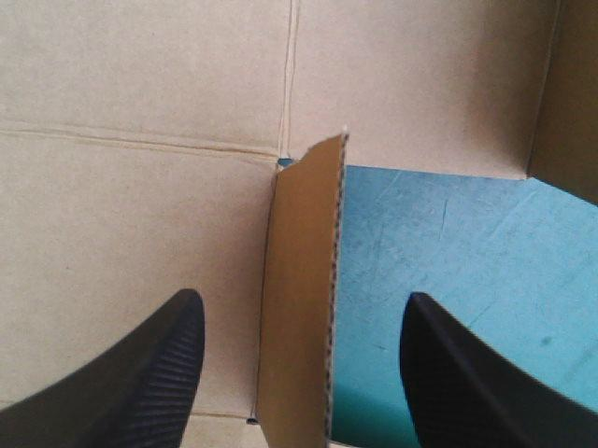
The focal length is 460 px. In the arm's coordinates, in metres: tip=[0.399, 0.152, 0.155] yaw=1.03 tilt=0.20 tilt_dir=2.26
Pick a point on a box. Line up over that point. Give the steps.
Box: at (150, 116)
Going straight down, the gripper lands at: (303, 323)
Offset right in the picture: about -0.054 m
Offset up in the picture: about 0.053 m
Picture right, in the arm's axes = (cos(yaw), sin(yaw)) = (cos(1.03), sin(1.03)) = (0.515, 0.857)
Picture up, in the arm's axes = (-sin(yaw), cos(yaw)) = (-0.857, 0.515)
Move = offset right * picture right + offset up * picture up = -0.054 * (0.515, 0.857) + 0.053 * (-0.857, 0.515) = (-0.073, -0.019) m
Goal = tip + move = (0.399, 0.152) + (-0.073, -0.019) = (0.326, 0.133) m
Length of the move = sqrt((-0.073)^2 + (-0.019)^2) = 0.075 m
Lined up already (within 0.02 m)? 0.075 >= 0.02, so no
